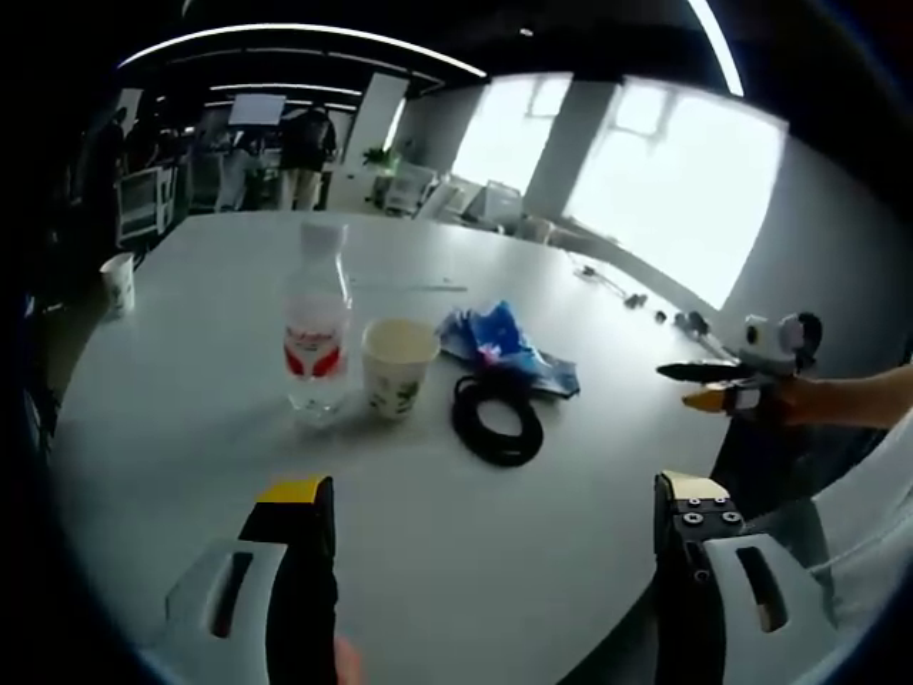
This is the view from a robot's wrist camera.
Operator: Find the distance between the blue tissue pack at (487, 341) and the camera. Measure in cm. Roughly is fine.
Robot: It's 42 centimeters away.
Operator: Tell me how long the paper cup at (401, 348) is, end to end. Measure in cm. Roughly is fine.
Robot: Around 10 centimeters long.
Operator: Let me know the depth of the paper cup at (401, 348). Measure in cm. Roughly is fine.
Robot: Close to 30 centimeters.
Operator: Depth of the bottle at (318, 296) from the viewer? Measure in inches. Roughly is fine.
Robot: I'd say 7 inches.
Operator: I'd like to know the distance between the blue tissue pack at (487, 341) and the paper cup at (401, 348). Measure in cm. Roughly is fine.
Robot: Around 15 centimeters, point to point.
